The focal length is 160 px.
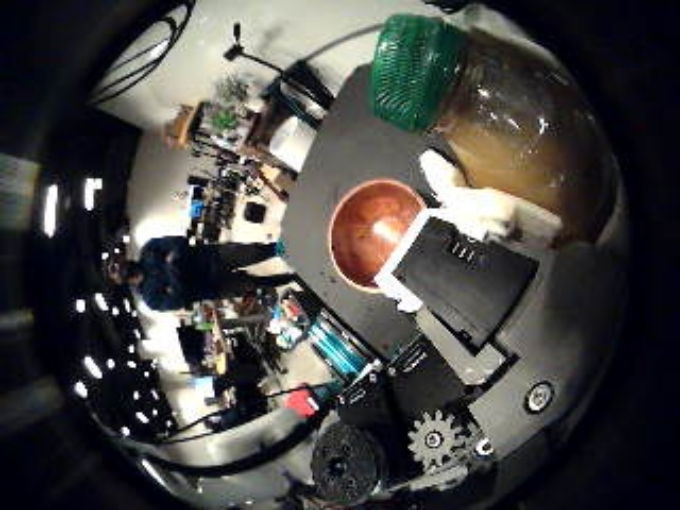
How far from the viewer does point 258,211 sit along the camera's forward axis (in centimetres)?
259.3

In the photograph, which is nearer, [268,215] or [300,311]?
[300,311]

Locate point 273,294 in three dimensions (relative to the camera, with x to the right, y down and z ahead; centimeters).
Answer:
(-94.0, 61.4, 223.6)

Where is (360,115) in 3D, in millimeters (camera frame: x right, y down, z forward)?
(67, -423, 417)

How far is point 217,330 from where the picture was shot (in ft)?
4.406

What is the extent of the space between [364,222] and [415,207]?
12.4cm

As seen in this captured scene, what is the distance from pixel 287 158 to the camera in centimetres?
94.0

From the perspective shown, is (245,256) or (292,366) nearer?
(245,256)

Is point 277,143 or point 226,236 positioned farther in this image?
point 226,236

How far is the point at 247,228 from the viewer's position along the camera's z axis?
3.226 metres

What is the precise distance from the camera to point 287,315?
139.7cm

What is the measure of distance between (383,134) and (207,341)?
232.2 cm

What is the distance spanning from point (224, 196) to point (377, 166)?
528.7 centimetres

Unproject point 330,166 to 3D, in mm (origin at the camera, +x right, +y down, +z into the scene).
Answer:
(-25, -262, 473)

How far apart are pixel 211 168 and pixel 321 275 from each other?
5.603 metres

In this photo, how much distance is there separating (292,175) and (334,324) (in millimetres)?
1744

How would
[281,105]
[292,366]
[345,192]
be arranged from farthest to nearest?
[292,366] > [281,105] > [345,192]

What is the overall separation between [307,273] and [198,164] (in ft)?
18.260

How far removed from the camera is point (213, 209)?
3812 millimetres

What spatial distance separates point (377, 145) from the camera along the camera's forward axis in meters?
0.375

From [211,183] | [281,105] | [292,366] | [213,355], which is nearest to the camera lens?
[281,105]

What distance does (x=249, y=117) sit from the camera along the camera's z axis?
2.922ft

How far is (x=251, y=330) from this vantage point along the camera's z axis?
8.250 ft
